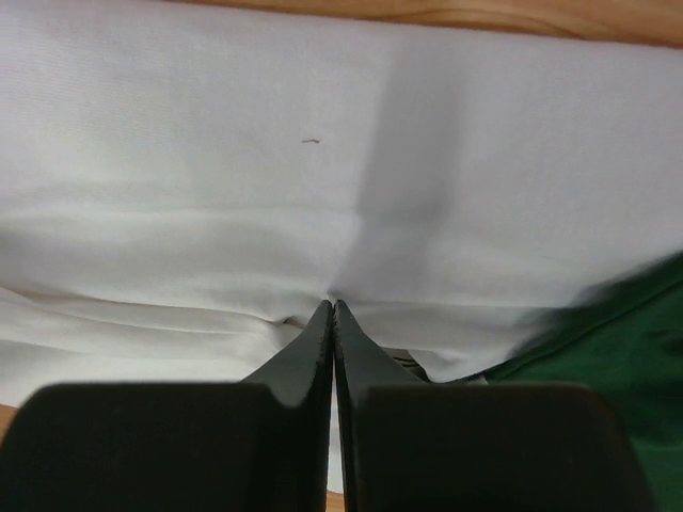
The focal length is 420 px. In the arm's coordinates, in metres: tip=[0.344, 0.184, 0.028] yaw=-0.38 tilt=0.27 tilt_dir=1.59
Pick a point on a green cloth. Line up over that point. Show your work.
Green cloth: at (617, 346)
Spot straight below the gripper: (334, 306)
Error right in the image ≈ 0.097 m
Error up in the image ≈ -0.002 m
Image right, in the arm's axes = (cos(yaw), sin(yaw)) = (cos(-0.38), sin(-0.38)) = (0.929, -0.371)
Image up, in the arm's axes = (-sin(yaw), cos(yaw)) = (0.371, 0.929)
Move = error right × image right + error up × image up = 0.097 × (0.929, -0.371) + (-0.002) × (0.371, 0.929) = (0.089, -0.038) m
New position = tip + move = (0.344, 0.184) + (0.089, -0.038) = (0.433, 0.146) m
Length of the move = √(0.089² + (-0.038)²) = 0.097 m
Lined up already (within 0.02 m)? 0.097 ≥ 0.02, so no
